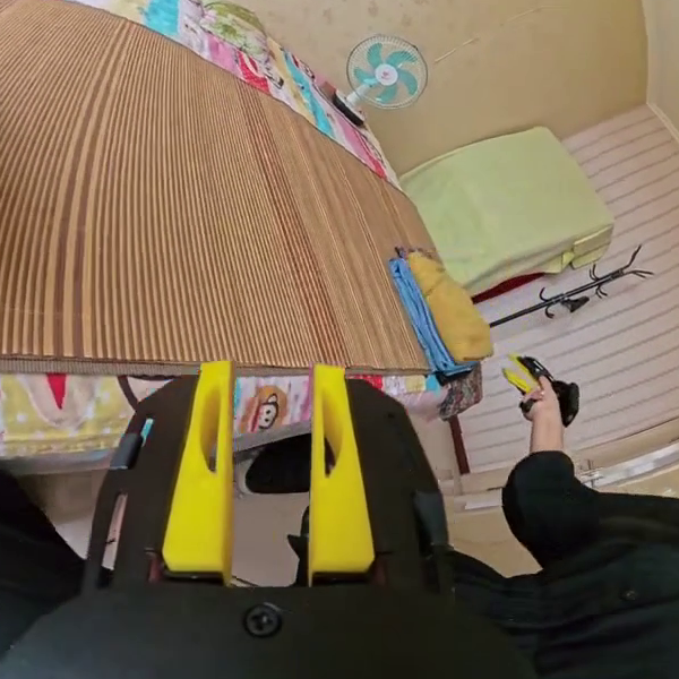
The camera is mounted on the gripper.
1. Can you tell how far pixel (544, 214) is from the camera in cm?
217 cm
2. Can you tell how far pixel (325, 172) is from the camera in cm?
96 cm
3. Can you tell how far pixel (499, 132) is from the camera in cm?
231 cm
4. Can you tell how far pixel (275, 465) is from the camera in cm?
94 cm
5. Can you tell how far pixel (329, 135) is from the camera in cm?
120 cm
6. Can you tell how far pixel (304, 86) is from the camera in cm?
132 cm
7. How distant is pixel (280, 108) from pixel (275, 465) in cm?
120 cm
